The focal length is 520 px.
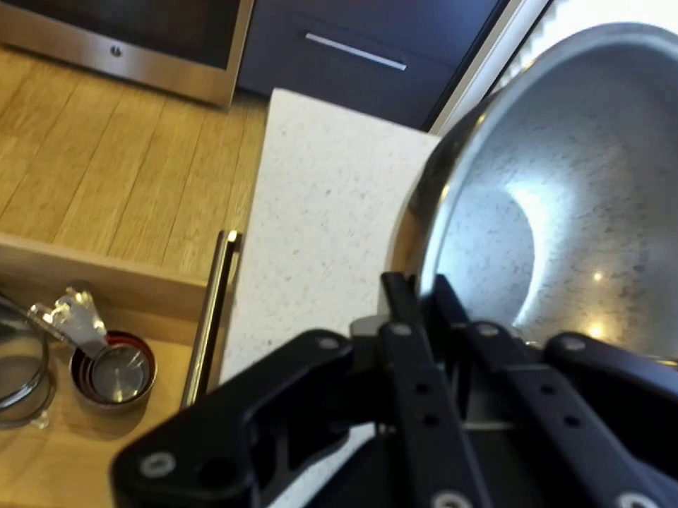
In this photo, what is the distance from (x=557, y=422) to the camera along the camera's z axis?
90 mm

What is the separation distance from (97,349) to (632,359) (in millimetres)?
518

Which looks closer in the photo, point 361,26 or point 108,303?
point 108,303

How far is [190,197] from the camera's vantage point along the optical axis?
151.0cm

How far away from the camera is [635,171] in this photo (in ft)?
0.688

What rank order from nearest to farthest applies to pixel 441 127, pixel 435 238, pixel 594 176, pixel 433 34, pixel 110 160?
pixel 435 238, pixel 594 176, pixel 110 160, pixel 433 34, pixel 441 127

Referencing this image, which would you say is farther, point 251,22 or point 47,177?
point 251,22

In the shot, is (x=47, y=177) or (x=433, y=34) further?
(x=433, y=34)

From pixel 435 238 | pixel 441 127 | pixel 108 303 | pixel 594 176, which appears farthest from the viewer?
pixel 441 127

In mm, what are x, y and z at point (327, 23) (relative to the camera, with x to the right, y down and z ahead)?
(-36, -692, 1557)

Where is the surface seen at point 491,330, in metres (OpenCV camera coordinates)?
(0.038, 0.019, 0.129)

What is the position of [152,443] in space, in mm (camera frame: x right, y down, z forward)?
(-32, 33, 88)

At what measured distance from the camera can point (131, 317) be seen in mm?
613

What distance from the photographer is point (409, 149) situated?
0.481 meters

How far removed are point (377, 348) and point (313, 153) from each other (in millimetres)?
335

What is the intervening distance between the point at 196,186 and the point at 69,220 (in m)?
0.368

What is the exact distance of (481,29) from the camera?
5.249 feet

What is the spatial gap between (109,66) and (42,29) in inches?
8.28

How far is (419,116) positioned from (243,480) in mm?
1913

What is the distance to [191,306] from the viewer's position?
1.995ft

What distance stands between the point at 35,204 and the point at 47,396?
964 millimetres

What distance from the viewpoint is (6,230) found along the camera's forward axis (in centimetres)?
124.6

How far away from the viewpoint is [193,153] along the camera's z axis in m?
1.617
